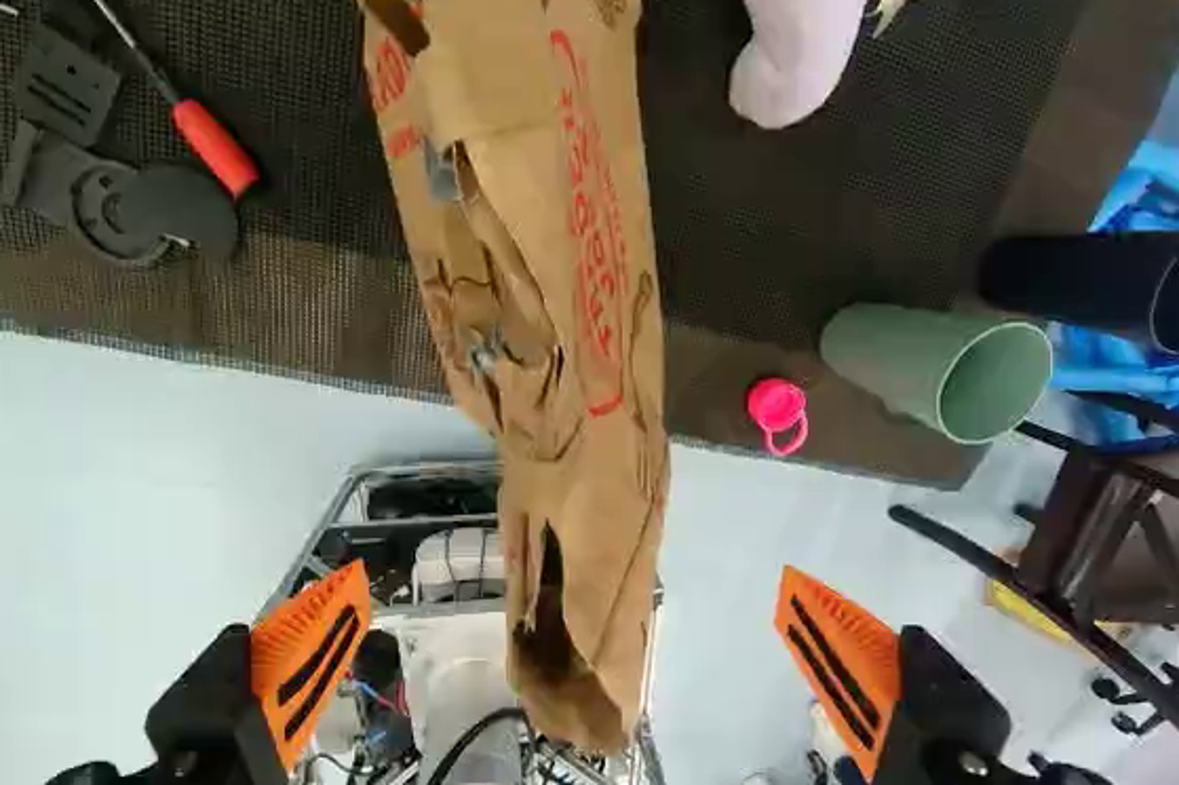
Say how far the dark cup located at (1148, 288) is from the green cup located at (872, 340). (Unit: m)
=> They're about 0.185 m apart.
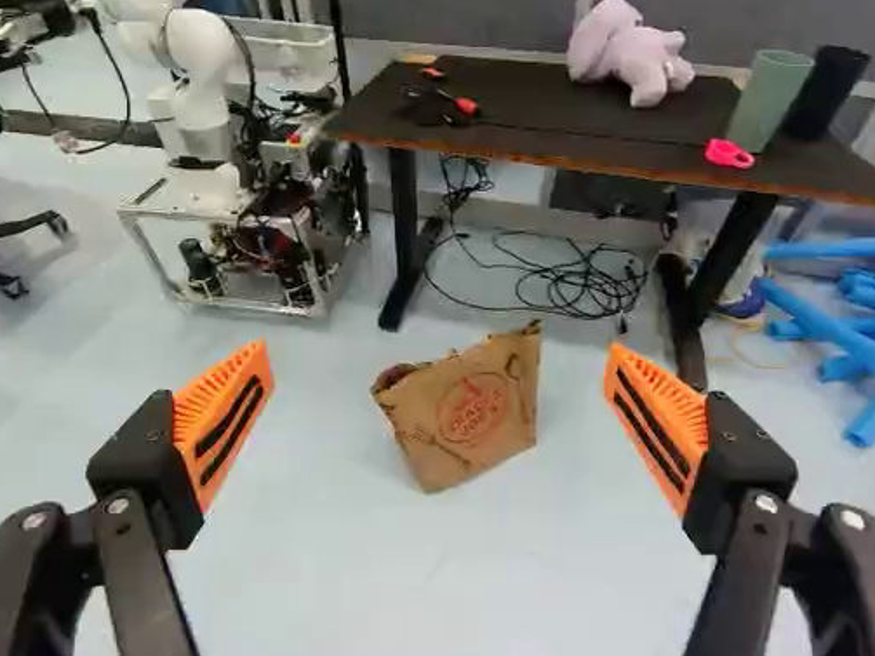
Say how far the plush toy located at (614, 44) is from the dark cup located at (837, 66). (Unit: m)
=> They're about 0.431 m apart.
